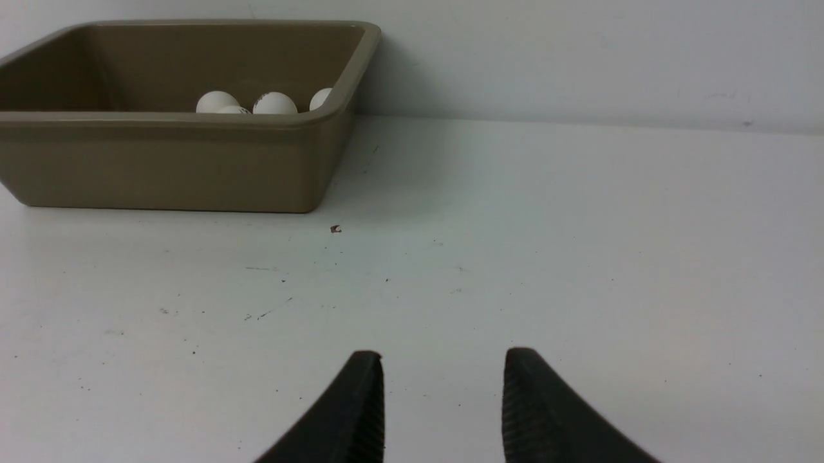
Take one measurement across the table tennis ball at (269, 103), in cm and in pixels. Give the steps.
Actual span: about 3.4 cm
Edge pixels: (255, 103), (293, 103)
Span in pixels = 293 - 255 = 38 px
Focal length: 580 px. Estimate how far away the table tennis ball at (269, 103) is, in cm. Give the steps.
Depth = focal length * actual span / span in pixels = 580 * 3.4 / 38 = 51.9 cm
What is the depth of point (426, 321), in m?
0.35
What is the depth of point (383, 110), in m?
0.60
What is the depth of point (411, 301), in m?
0.36
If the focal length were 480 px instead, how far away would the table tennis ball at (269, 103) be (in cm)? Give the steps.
Depth = focal length * actual span / span in pixels = 480 * 3.4 / 38 = 42.9 cm
